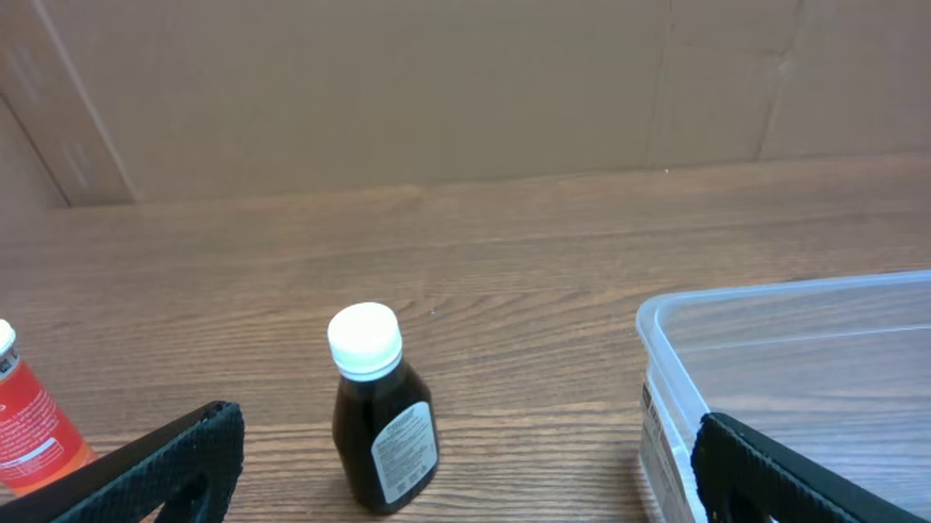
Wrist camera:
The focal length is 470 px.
> Right or left: which way to slide the gripper toward the bottle at (383, 416)?
Left
> Right or left: which way to slide the gripper toward the container at (800, 356)?
Right
> Suppose you drive the end effector forward by 4 centimeters. Would you still come up short of the bottle at (383, 416)? Yes or no?
Yes
> Checking: how far is the container at (800, 356) from my camera right now? I need it in cm.
24.8 centimeters
